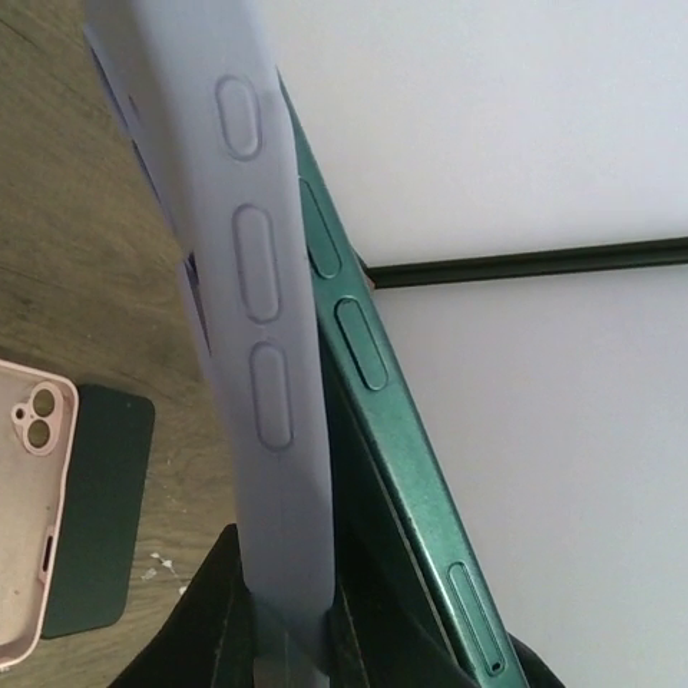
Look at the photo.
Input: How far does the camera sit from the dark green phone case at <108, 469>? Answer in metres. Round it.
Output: 0.36
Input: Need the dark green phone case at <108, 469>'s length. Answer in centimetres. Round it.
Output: 15
